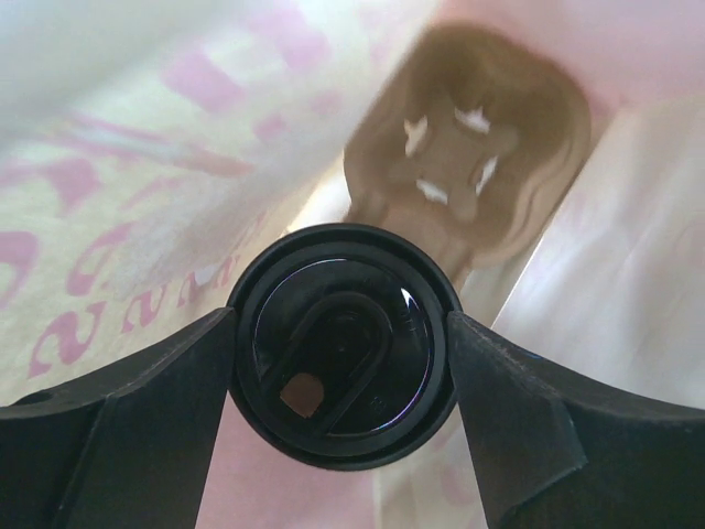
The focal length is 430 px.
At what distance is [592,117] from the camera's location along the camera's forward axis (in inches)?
9.31

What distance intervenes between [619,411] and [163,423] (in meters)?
0.09

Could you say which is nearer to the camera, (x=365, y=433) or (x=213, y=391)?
(x=213, y=391)

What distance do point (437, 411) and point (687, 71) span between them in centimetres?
21.7

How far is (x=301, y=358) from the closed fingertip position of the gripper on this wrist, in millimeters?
29

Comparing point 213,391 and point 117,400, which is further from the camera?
point 213,391

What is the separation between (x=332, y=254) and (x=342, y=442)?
7.2 centimetres

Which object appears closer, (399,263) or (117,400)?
(117,400)

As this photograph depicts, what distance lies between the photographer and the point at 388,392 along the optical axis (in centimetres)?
16.8

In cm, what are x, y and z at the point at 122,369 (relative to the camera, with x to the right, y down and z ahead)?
(-4.7, 2.1, 9.1)

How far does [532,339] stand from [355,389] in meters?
0.14

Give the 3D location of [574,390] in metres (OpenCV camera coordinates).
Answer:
(0.043, 0.023, 0.080)

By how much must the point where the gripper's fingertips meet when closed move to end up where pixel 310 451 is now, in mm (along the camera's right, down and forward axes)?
(-11, 50, 10)

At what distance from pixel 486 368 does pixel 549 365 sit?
17 mm

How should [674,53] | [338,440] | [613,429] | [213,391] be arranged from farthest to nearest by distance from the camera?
[674,53] → [338,440] → [213,391] → [613,429]

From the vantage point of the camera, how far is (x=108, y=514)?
2.91 inches

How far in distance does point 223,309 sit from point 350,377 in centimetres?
5.7

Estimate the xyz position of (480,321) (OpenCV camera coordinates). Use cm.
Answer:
(8.5, 3.3, 26.9)

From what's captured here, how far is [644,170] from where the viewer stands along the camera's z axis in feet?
0.75

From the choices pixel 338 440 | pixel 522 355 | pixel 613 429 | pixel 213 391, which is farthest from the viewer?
pixel 338 440

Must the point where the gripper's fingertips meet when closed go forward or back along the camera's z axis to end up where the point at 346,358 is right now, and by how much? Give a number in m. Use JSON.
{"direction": "forward", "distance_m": 0.021}

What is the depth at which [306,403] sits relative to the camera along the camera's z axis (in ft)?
0.55

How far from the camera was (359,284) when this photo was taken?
0.17 metres

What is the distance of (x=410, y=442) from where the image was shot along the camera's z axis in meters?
0.16

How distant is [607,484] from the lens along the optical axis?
0.198 ft

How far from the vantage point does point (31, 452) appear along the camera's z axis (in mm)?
54

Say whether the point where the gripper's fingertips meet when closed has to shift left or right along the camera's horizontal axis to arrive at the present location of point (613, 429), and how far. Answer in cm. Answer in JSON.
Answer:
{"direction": "right", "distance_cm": 3.8}
